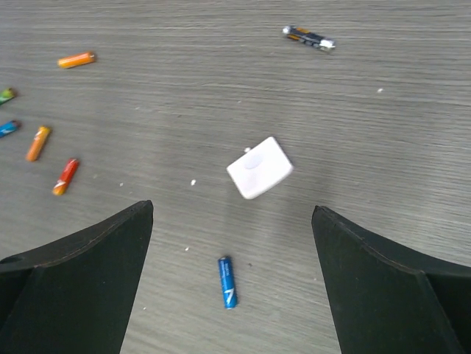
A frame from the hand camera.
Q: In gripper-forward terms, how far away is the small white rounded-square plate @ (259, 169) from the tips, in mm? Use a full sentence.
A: To be level with the small white rounded-square plate @ (259, 169), the gripper must still advance 79 mm.
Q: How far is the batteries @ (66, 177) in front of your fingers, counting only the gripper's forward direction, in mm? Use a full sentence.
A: For the fingertips to be even with the batteries @ (66, 177), the arm must advance 111 mm.
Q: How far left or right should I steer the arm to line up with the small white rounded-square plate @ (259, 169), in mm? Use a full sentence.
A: Lining my fingers up with the small white rounded-square plate @ (259, 169) takes a sideways move of 22 mm to the right.
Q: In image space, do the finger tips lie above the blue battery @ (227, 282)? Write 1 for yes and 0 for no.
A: 1.
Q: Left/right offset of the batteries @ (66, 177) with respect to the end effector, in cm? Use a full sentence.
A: Taken left-right from the claw, the batteries @ (66, 177) is located 17.8 cm to the left.
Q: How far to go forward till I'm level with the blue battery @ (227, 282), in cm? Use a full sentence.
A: To be level with the blue battery @ (227, 282), the gripper must still advance 0.7 cm.
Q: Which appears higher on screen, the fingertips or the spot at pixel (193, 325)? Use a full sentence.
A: The fingertips are higher in the picture.
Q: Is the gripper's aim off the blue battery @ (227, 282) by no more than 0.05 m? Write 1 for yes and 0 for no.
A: 0
